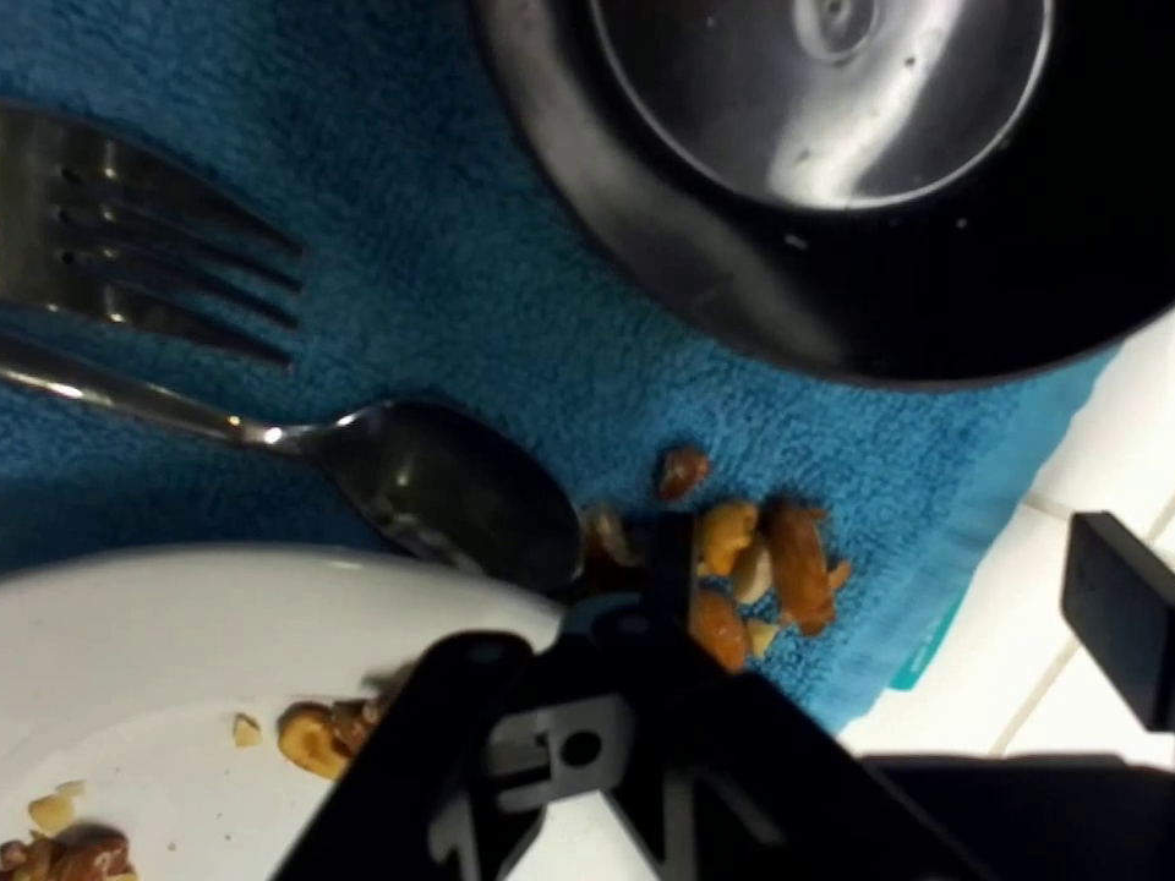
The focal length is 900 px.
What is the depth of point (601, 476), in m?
0.165
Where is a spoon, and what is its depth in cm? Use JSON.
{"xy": [454, 493], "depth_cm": 16.0}
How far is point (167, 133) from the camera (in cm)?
13.2
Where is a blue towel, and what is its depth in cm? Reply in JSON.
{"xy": [318, 99], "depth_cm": 13.2}
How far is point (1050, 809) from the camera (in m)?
0.089
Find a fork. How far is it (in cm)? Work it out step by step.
Pixel: (85, 230)
Endpoints: (89, 317), (131, 143)
Size in pixels = sqrt((131 - 89)^2 + (317 - 143)^2) = 179 px
True size ≈ 2.8 cm
Distance = focal length * true size / size in pixels = 900 * 2.8 / 179 = 14.1 cm
